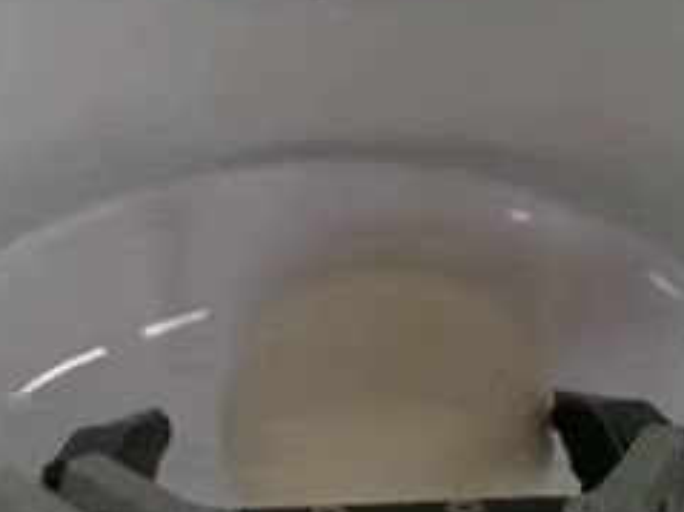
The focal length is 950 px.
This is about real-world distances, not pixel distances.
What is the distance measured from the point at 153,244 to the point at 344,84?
65mm

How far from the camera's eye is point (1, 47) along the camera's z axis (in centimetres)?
23.3

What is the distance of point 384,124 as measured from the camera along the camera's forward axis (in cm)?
24.8

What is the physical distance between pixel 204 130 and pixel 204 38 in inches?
0.95

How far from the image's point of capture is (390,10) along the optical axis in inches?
9.83

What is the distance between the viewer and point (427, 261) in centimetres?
24.3

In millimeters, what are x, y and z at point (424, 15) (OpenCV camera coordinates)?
(22, -65, 251)

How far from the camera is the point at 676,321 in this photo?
0.26 m

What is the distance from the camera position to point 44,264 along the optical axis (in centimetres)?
22.8

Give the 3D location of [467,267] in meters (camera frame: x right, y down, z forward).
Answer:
(0.032, 0.003, 0.245)

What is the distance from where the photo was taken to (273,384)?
9.29 inches

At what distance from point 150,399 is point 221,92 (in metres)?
0.08

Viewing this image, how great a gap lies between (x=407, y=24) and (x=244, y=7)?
44 millimetres

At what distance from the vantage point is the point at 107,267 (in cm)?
23.1

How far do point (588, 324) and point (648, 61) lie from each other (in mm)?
75

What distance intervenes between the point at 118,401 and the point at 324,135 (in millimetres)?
85

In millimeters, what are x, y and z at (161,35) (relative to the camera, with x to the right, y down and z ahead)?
(-47, -57, 240)

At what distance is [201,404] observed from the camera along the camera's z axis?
0.24 metres
